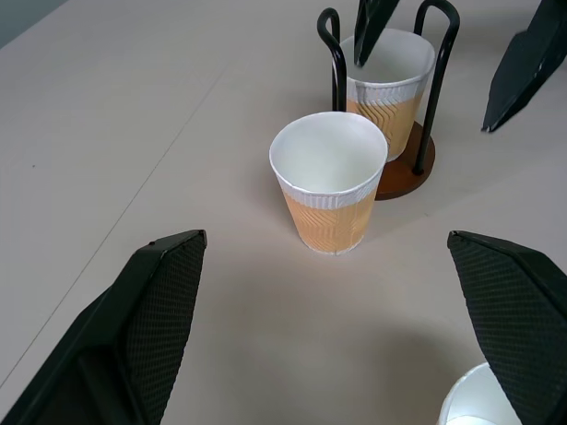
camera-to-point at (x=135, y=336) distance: 2.5 in
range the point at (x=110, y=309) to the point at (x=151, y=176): 12.0 in
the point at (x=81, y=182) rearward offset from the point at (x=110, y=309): 11.7 in
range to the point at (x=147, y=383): 2.7 in
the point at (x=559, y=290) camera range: 2.6 in
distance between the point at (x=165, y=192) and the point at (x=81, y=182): 3.8 in
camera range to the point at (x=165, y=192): 13.1 in
